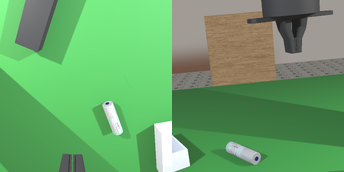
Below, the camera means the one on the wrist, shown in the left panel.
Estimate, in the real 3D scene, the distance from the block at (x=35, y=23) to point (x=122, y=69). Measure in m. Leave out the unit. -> 0.169
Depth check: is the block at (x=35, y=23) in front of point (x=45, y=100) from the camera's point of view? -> yes
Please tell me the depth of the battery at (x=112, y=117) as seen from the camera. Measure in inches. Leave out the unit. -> 11.8
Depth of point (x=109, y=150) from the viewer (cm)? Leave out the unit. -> 35.7
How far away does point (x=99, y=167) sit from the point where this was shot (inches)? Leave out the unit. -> 14.8
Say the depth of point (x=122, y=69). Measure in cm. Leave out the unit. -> 28.8
